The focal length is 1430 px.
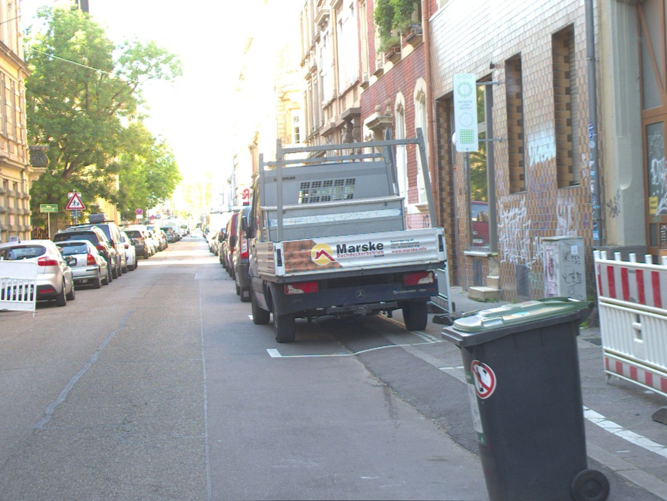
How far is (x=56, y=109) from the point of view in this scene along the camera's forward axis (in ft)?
237

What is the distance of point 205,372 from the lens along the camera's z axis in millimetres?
14647

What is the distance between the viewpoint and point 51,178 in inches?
2830

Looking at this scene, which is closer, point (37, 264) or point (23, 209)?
point (37, 264)

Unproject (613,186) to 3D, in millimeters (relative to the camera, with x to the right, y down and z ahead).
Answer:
(3245, -737, 16552)

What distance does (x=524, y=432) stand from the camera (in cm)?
718

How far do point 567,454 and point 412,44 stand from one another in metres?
25.9

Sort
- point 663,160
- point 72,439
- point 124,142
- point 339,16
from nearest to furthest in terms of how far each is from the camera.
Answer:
point 72,439 < point 663,160 < point 339,16 < point 124,142

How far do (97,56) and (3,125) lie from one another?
26.6m

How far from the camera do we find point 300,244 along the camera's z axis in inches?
669

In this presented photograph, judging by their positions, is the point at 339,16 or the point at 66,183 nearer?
the point at 339,16

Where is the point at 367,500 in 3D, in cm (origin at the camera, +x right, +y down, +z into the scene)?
(19, 137, 789)

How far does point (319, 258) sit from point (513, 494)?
10028 millimetres

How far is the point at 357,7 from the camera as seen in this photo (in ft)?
145

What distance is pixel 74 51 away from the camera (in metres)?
72.2

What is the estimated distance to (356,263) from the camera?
1712cm

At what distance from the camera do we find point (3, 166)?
166 feet

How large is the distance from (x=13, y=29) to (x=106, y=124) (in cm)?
1780

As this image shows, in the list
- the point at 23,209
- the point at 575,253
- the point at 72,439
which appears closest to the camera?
the point at 72,439

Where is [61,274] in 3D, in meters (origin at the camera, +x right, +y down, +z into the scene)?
(-5.67, 0.50, 29.81)

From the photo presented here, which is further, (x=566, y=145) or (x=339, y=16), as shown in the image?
(x=339, y=16)

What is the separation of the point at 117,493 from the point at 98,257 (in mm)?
30892

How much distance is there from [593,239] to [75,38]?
59.8 metres
